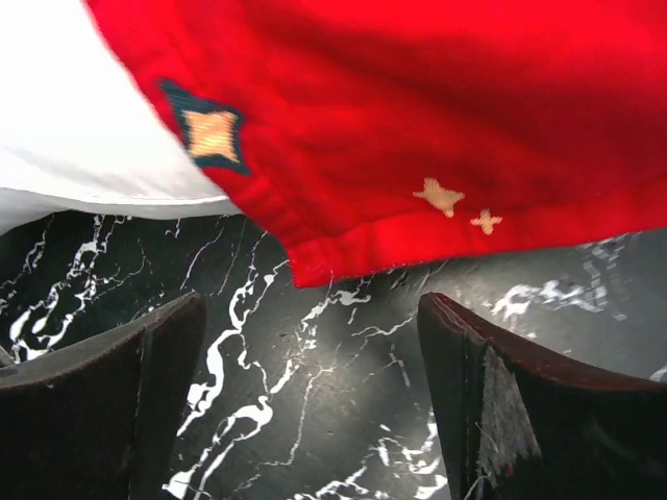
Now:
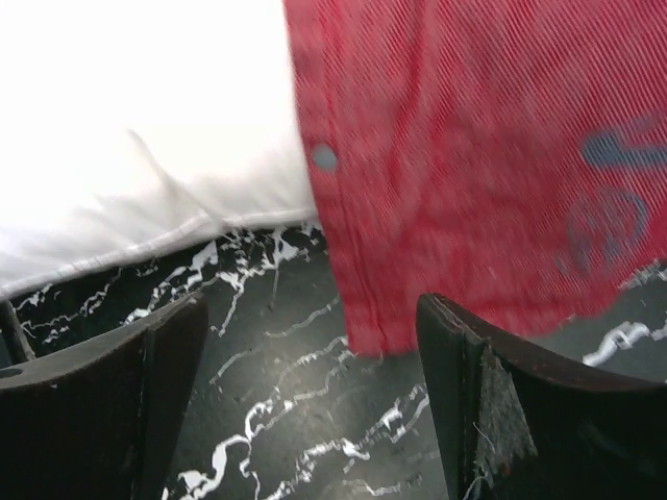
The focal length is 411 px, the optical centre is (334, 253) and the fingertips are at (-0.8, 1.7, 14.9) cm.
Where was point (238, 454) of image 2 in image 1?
[232, 350]
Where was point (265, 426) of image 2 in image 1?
[252, 310]
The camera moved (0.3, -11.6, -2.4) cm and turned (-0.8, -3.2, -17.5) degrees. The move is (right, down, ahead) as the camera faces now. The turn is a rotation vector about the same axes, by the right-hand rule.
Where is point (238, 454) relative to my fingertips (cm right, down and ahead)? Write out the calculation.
Same point in image 1: (232, 350)
Lens distortion: small
With the camera's turn undone = (232, 350) rotated by (0.8, 3.2, 17.5) degrees = (233, 312)
Shift in y = 312 - 454 = -142 px
Pixels from centre = 312 - 253 = 59 px
Depth = (focal length * move down - pixels from centre * move ahead) / shift = (411 * (-11.6) - 59 * (-2.4)) / (-142) = (-4767.6 - (-141.6)) / (-142) = -4626 / (-142) = 32.6 cm
Right of the camera ~ -7.7 cm
Down from the camera ~ 16.1 cm
Offset = (right, down, depth) - fingertips = (-7.7, 16.1, 32.6) - (-0.8, 1.7, 14.9) = (-6.9, 14.4, 17.7) cm
Would the fingertips close on that exact spot? no
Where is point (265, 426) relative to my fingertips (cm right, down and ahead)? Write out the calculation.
Same point in image 1: (252, 310)
Lens distortion: small
With the camera's turn undone = (252, 310) rotated by (0.8, 3.2, 17.5) degrees = (263, 280)
Shift in y = 280 - 426 = -146 px
Pixels from centre = 280 - 253 = 27 px
Depth = (focal length * move down - pixels from centre * move ahead) / shift = (411 * (-11.6) - 27 * (-2.4)) / (-146) = (-4767.6 - (-64.8)) / (-146) = -4702.8 / (-146) = 32.2 cm
Right of the camera = (x - centre x) * depth / focal length = (265 - 334) * 32.2 / 411 = -5.4 cm
Down from the camera = (y - centre y) * depth / focal length = (426 - 253) * 32.2 / 411 = 13.6 cm
Offset = (right, down, depth) - fingertips = (-5.4, 13.6, 32.2) - (-0.8, 1.7, 14.9) = (-4.6, 11.9, 17.3) cm
Would the fingertips close on that exact spot? no
